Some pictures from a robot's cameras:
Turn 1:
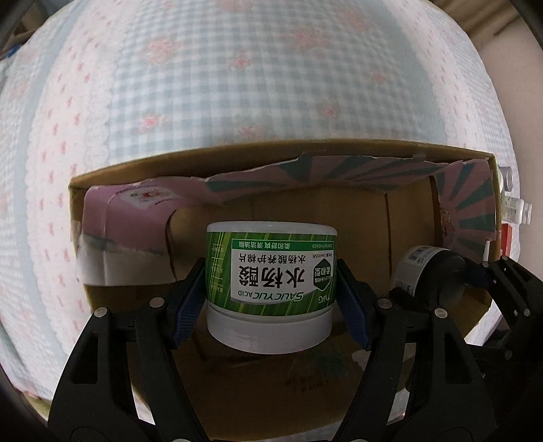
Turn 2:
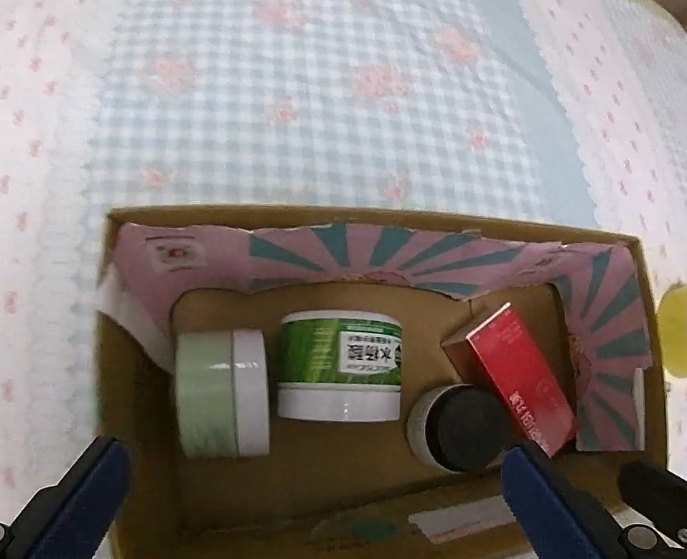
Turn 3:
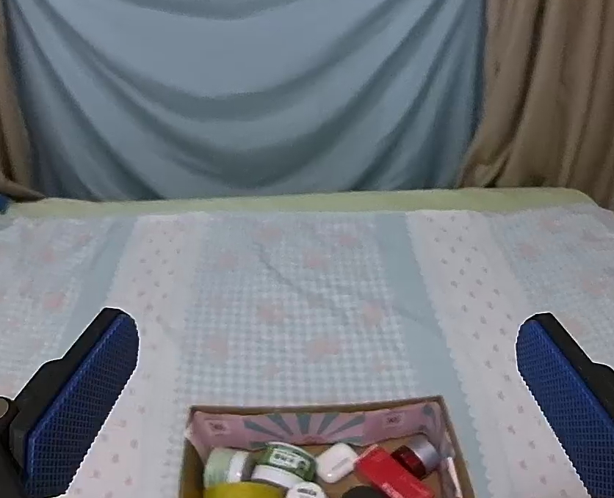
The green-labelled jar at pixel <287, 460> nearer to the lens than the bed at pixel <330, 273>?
Yep.
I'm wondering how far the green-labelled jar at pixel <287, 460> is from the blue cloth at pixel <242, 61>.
84.1 centimetres.
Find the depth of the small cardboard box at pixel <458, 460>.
45.3 centimetres.
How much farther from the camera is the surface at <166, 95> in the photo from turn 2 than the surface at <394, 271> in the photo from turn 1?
13.6 centimetres.
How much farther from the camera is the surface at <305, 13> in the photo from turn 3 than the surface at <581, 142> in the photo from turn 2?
53.1 centimetres.
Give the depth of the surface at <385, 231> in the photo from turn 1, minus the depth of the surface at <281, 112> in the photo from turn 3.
-87.0 centimetres.
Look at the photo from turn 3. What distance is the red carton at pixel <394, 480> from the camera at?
48.6 centimetres.
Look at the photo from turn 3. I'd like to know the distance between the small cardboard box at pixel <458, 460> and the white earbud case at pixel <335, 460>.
15.1 centimetres.
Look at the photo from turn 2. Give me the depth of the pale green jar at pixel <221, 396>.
20.1 centimetres.
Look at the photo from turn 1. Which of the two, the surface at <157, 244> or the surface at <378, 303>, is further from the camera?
The surface at <157, 244>.
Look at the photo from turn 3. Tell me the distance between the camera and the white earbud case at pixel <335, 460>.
51.6 centimetres.
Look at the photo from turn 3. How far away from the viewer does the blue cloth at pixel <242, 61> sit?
96.8 centimetres.
